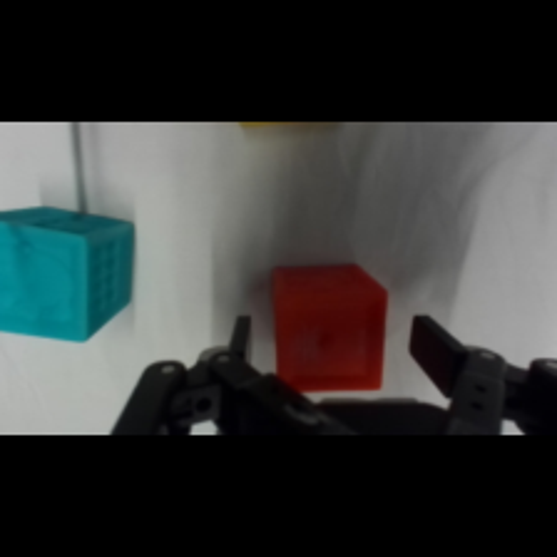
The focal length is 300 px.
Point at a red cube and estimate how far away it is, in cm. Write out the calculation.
Location: (329, 322)
Edge pixels: (277, 329), (384, 329)
Size in pixels = 384 - 277 = 107 px
True size ≈ 5.3 cm
Depth = focal length * true size / size in pixels = 300 * 5.3 / 107 = 14.9 cm
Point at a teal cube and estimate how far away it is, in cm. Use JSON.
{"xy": [65, 274], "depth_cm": 14.3}
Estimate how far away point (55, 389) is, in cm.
21.7
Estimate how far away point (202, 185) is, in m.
0.178
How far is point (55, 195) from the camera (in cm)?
17.9
